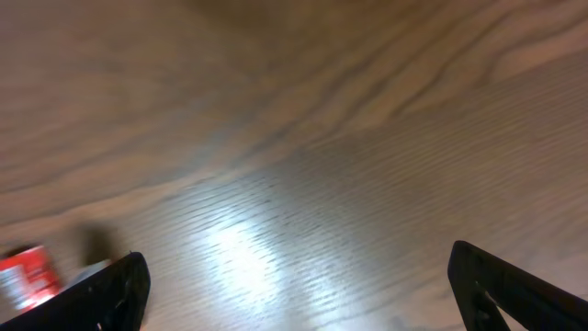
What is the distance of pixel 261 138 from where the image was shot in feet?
0.721

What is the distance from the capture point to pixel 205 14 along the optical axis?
0.195 m

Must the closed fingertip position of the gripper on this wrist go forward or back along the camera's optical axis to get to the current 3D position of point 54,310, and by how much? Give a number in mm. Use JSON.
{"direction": "back", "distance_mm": 33}

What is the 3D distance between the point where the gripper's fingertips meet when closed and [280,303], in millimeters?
188

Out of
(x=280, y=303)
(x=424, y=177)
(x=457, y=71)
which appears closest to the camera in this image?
(x=457, y=71)

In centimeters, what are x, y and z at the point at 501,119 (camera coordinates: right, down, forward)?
(16.2, -3.4, 22.8)

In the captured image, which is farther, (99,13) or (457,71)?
(457,71)

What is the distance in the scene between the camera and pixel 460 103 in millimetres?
222

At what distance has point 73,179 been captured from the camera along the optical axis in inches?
8.62

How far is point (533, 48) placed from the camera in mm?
215

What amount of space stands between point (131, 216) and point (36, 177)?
72 mm

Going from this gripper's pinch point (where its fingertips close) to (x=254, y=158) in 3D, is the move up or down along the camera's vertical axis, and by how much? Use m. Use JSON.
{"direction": "up", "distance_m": 0.039}

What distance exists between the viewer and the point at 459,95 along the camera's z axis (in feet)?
0.722

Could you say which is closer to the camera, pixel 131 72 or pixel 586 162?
pixel 131 72

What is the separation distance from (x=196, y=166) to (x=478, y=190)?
0.226 meters

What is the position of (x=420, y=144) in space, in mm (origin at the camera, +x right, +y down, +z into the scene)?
(99, -15, 229)

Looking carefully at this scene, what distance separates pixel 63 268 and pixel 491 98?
36.0cm

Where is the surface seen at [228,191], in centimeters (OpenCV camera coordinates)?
(-4.8, 2.1, 22.9)

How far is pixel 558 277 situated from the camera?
0.897 ft

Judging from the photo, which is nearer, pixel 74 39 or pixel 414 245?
pixel 74 39

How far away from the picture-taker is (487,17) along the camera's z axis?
0.207 m

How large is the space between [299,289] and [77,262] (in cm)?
18.2

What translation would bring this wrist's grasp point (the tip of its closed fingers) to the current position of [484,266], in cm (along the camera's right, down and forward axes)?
(5.1, -0.8, -1.7)

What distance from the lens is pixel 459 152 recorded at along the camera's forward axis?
0.763 feet

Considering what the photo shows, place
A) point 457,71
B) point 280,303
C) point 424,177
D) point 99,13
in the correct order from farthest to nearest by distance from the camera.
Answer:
1. point 280,303
2. point 424,177
3. point 457,71
4. point 99,13

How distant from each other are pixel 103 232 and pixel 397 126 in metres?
0.241

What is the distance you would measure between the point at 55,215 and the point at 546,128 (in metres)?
0.387
